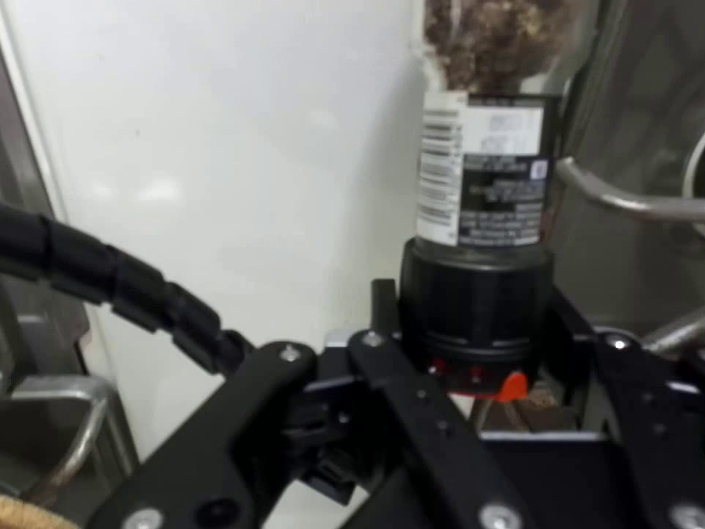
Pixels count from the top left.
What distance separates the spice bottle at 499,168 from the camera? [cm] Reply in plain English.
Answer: Maybe 12.7 cm.
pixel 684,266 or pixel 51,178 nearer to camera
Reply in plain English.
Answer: Looks like pixel 51,178.
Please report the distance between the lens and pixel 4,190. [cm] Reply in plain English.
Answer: Maybe 19.0 cm.
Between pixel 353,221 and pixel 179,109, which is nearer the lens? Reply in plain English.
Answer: Pixel 179,109 sits closer.
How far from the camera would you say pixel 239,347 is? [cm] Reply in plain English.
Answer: About 17.8 cm from the camera.
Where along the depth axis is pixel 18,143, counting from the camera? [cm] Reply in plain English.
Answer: 18.1 cm, roughly.
